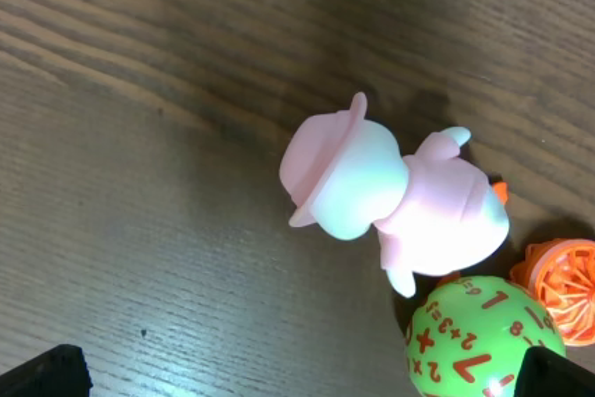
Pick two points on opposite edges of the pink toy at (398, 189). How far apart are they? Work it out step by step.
True span: about 9.7 cm
Edge pixels: (299, 127), (494, 249)
Span in pixels = sqrt((494 - 299)^2 + (249 - 127)^2) = 230 px
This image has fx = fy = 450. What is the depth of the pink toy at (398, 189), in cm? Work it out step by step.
Depth = focal length * true span / span in pixels = 450 * 9.7 / 230 = 19.0 cm
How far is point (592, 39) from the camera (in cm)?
24.3
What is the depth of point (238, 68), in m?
0.224
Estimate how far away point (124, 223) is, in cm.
21.9
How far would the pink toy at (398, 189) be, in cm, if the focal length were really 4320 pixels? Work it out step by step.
Depth = focal length * true span / span in pixels = 4320 * 9.7 / 230 = 182.2 cm
